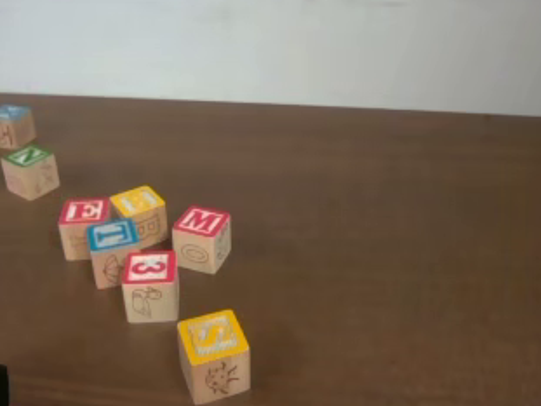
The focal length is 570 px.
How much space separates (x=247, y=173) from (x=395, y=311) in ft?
0.638

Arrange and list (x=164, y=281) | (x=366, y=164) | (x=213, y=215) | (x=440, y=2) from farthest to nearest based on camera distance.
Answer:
(x=440, y=2) > (x=366, y=164) > (x=213, y=215) > (x=164, y=281)

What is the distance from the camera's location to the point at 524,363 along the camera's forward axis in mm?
324

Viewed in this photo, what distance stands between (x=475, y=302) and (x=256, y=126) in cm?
29.4

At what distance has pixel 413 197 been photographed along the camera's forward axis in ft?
1.540

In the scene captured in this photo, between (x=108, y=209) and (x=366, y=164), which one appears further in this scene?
(x=366, y=164)

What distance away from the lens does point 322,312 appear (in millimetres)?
353

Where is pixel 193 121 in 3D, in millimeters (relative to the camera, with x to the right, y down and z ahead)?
(-80, -86, 586)

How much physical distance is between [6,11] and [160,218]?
352 mm

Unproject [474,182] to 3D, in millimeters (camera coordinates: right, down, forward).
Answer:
(178, -19, 495)

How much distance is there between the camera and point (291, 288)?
371mm

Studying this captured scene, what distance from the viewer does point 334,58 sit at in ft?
1.959

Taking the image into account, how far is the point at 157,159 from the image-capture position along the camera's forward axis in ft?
1.686

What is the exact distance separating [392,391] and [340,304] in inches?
2.74

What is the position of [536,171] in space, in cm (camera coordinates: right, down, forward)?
(24.3, -2.9, 51.3)

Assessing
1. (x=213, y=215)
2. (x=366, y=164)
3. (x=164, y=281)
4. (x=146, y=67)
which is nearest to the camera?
(x=164, y=281)

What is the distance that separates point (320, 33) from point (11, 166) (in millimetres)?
329

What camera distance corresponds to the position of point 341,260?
1.302ft

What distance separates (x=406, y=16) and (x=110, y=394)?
1.490ft

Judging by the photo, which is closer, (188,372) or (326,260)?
(188,372)

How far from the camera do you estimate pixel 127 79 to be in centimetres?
62.3

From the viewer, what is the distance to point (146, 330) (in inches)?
13.30

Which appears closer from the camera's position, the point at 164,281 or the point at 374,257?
the point at 164,281
